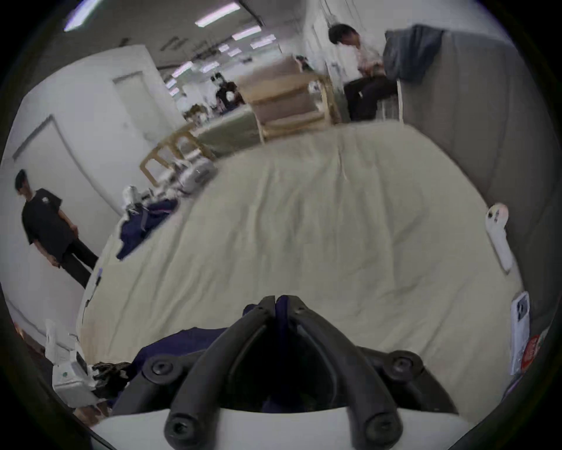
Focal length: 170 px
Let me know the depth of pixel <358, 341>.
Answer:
The camera is 16.4 cm from pixel <358, 341>.
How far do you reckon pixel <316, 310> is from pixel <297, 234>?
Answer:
Around 14.0 cm.
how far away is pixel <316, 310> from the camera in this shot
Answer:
20.9 cm or so.
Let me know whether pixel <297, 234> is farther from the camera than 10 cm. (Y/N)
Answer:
Y.
